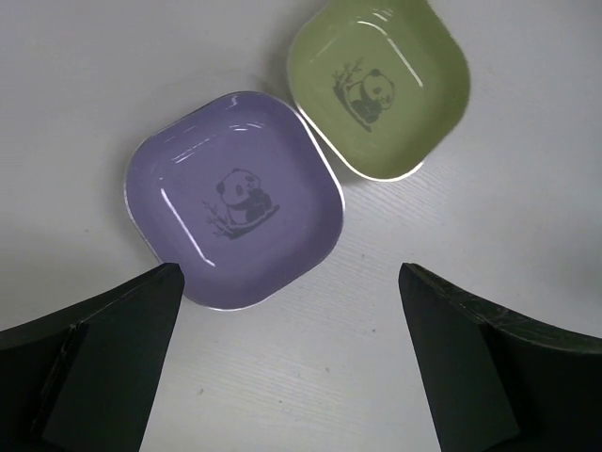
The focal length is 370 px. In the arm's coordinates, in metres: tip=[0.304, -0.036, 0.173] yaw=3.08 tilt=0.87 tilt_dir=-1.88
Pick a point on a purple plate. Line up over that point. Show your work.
Purple plate: at (235, 195)
Where the gripper would land: (242, 240)
Gap right in the image ≈ -0.005 m
Gap up in the image ≈ 0.037 m
Image right, in the arm's axes = (cos(yaw), sin(yaw)) = (cos(3.08), sin(3.08)) = (-0.998, 0.062)
Image up, in the arm's axes = (-sin(yaw), cos(yaw)) = (-0.062, -0.998)
Move = gap right · image right + gap up · image up = -0.005 · (-0.998, 0.062) + 0.037 · (-0.062, -0.998) = (0.003, -0.037) m
New position = tip + move = (0.304, -0.036) + (0.003, -0.037) = (0.307, -0.073) m
Length of the move = √(0.003² + (-0.037)²) = 0.037 m
Already lined up (within 0.02 m)? 0.037 ≥ 0.02, so no
